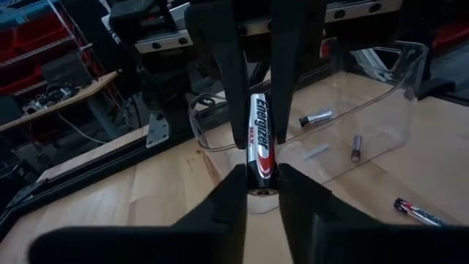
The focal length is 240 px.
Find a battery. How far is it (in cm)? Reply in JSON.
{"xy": [261, 164], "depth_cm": 10.4}
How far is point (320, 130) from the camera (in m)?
0.36
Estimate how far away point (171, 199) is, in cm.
34.7
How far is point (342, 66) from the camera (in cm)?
49.2
